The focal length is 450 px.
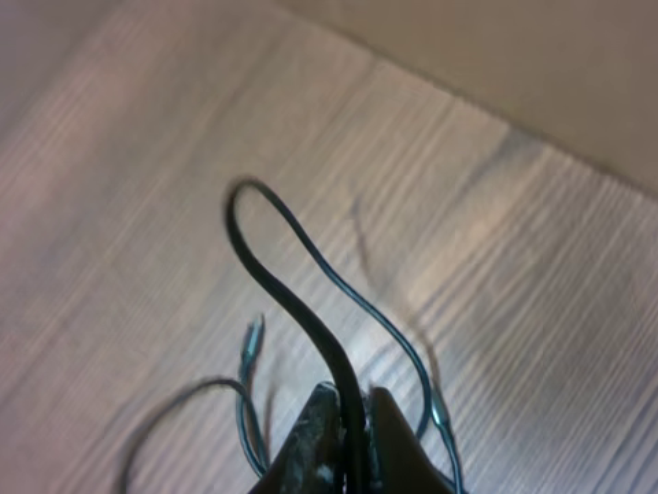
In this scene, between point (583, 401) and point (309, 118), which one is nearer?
point (583, 401)

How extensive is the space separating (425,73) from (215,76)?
17.3cm

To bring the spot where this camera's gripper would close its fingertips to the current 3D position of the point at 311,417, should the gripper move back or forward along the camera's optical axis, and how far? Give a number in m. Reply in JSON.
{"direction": "back", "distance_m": 0.018}

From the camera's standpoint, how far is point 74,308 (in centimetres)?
36.1

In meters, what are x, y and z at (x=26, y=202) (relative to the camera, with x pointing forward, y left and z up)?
(0.394, 0.254, 0.038)

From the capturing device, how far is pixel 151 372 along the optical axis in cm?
33.5

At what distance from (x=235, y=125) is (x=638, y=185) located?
0.986ft

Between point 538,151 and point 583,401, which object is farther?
point 538,151

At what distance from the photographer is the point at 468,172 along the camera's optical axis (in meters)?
0.311

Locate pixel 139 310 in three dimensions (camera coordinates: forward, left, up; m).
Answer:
(0.348, 0.143, -0.048)

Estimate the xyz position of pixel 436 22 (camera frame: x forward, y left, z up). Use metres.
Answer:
(0.275, -0.068, 0.142)

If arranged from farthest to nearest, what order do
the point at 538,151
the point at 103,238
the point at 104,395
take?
the point at 103,238
the point at 104,395
the point at 538,151

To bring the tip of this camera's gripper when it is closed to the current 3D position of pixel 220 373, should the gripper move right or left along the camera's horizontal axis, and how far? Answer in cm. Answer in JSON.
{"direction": "left", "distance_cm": 8.4}

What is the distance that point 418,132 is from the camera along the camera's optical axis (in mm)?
326

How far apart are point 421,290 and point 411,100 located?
143 millimetres

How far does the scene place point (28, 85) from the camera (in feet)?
1.351

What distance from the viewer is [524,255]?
290 millimetres

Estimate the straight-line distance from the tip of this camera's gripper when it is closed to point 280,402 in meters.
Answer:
0.229

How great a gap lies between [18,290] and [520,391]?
390mm

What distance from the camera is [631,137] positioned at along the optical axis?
9.96 inches

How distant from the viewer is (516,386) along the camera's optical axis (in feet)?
0.900

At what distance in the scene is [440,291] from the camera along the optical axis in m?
0.298

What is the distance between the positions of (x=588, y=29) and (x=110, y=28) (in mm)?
397

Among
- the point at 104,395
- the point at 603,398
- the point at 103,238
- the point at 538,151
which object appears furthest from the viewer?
the point at 103,238

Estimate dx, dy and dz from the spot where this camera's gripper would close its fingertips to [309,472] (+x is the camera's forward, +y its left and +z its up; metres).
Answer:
(-0.034, 0.010, 0.004)

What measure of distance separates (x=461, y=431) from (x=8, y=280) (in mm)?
371
